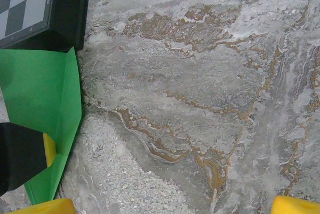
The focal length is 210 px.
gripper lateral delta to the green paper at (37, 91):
left by 15 cm
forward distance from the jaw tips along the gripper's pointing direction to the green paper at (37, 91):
16 cm
